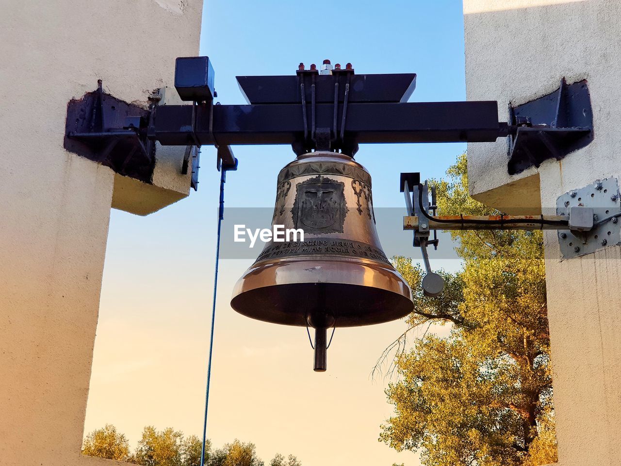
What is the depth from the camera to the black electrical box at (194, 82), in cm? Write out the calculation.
Edges: (198, 56), (198, 102)
Physical size parallel to the image plane ≈ 21.1 cm
Apparent size = 102 - 56 = 46 px
Focal length ≈ 680 px
Depth = focal length · physical size / apparent size = 680 · 21.1 / 46 = 311.9 cm
